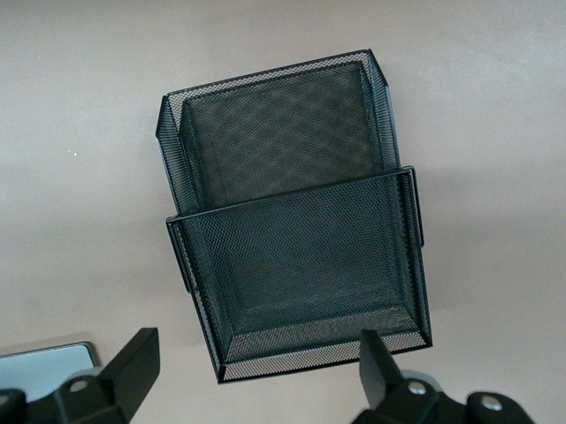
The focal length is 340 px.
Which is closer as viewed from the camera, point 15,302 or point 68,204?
point 68,204

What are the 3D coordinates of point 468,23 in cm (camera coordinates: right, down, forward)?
(23.8, -24.7, 44.0)

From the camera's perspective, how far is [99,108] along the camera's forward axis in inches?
18.58

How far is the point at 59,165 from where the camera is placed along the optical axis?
1.609ft

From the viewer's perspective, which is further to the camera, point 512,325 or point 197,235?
point 512,325

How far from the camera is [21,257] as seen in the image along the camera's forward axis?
523mm

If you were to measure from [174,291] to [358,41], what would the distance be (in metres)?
0.448

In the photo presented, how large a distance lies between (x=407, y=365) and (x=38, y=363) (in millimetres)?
603

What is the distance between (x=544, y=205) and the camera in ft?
1.600

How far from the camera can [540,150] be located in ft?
1.546

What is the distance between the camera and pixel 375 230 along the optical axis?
1.619 ft

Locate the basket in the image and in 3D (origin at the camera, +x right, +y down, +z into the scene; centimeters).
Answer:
(297, 221), at (1.8, 1.1, 49.2)

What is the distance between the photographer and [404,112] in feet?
1.528

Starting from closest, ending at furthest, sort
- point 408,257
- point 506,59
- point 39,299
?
point 408,257 < point 506,59 < point 39,299

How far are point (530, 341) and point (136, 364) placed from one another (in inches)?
24.40

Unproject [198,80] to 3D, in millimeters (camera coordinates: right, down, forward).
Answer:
(-117, -180, 462)

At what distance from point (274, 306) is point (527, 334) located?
15.77 inches

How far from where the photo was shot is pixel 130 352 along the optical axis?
0.126 meters
